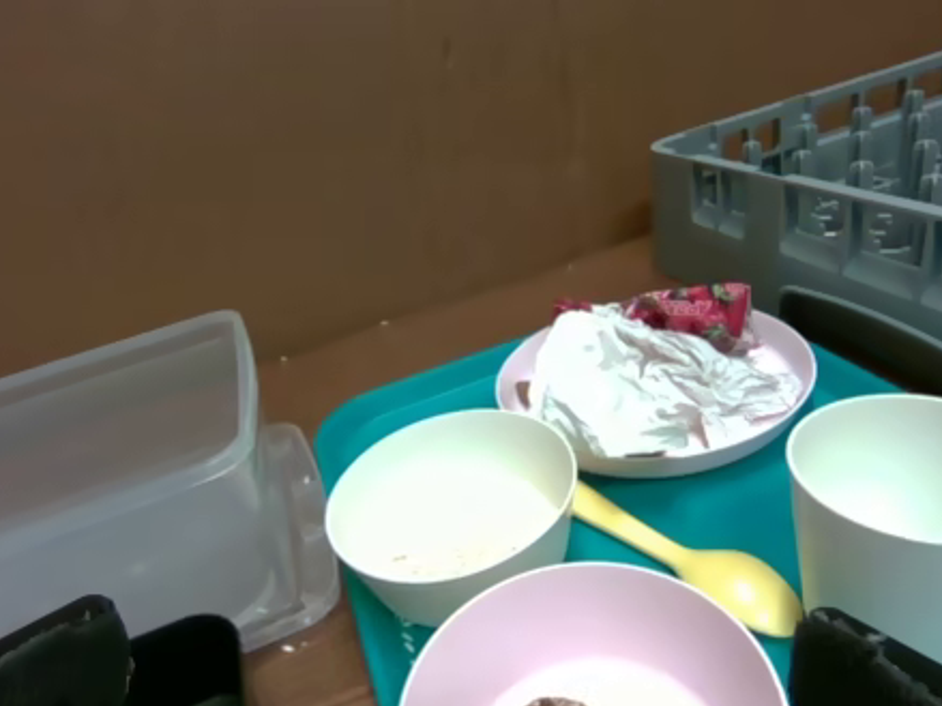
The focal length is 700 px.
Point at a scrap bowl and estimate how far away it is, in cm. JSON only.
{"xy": [593, 677], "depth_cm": 26.1}
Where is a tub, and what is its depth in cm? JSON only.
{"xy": [11, 505], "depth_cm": 44.5}
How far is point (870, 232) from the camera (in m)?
0.395
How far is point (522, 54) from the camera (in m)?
0.577
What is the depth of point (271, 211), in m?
0.577
